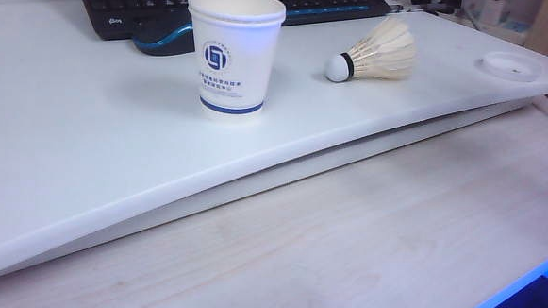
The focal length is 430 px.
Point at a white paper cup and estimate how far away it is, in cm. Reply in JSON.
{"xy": [237, 23], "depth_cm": 28.9}
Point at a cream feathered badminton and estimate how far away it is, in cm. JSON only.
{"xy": [385, 55], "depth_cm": 43.2}
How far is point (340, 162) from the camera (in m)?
0.398
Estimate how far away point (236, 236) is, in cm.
32.2
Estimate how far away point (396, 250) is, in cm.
32.5
